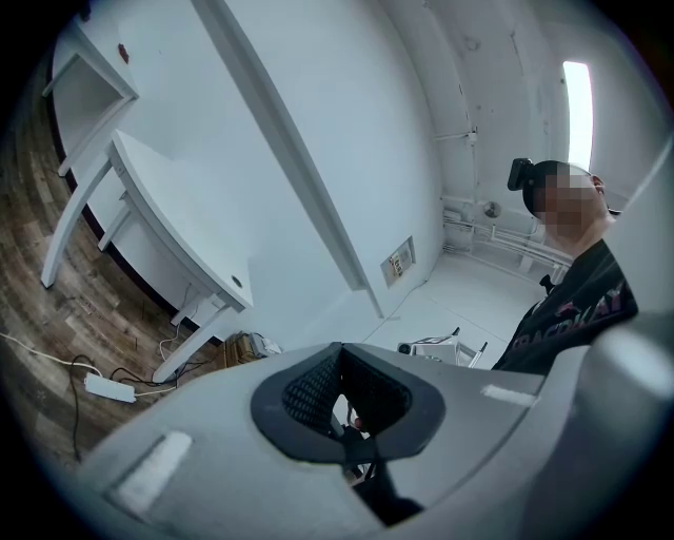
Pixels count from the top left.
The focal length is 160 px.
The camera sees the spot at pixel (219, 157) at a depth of 69.8 cm.
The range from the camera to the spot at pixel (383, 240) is 145.3 cm.
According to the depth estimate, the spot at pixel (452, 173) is 150.5 cm from the camera.
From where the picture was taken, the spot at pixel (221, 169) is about 73.0 cm away.
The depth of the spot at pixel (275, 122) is 77.7 cm.
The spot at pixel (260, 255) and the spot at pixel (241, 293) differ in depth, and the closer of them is the spot at pixel (241, 293).
